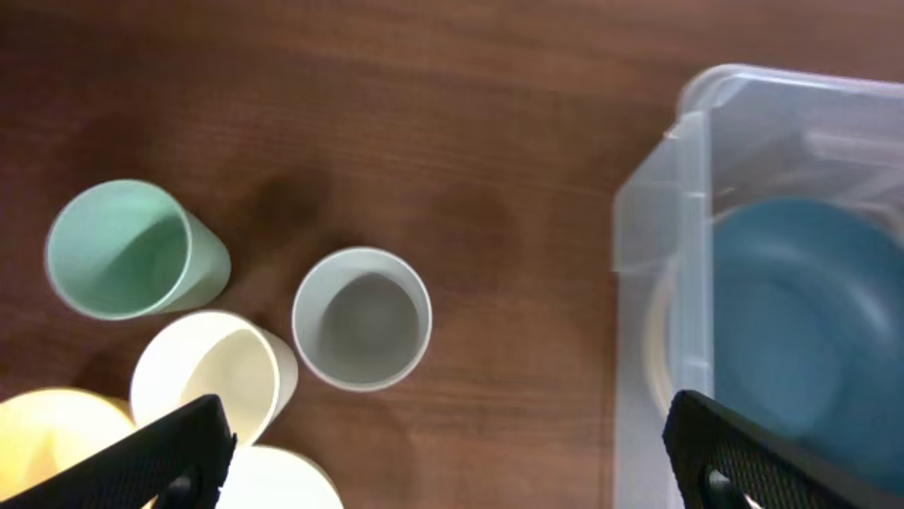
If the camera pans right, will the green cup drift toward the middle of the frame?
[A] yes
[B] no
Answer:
B
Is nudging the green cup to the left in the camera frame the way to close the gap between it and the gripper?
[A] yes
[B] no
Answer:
B
